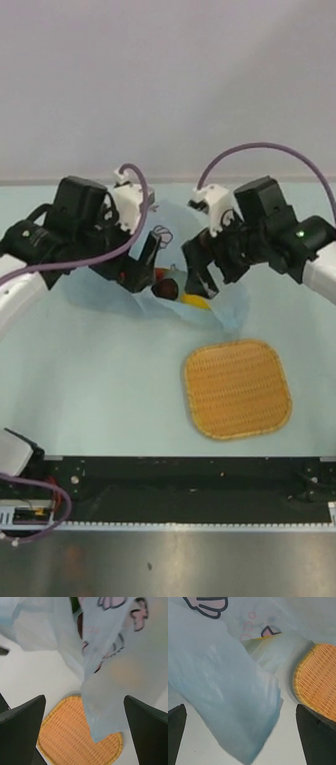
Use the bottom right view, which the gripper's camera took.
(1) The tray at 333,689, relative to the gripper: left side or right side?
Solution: right
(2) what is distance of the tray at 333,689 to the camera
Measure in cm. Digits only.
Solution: 38.9
